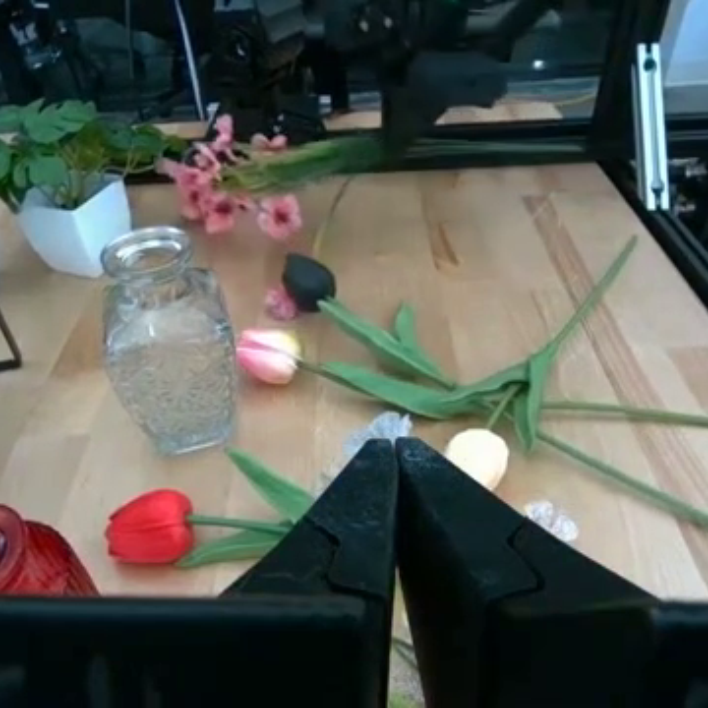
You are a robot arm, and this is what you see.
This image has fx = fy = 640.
Input: Which is nearer to us in this shot, the pink tulip seen at (x=268, y=351) or the green leaf seen at (x=292, y=494)?
Output: the green leaf
Input: How much is the width of the red tulip seen at (x=146, y=531)? Roughly is fine.
Output: 4 centimeters
Input: Compute the depth of the green flower stem seen at (x=697, y=518) in camera coordinates. Roughly is fine.
Output: 33 centimeters
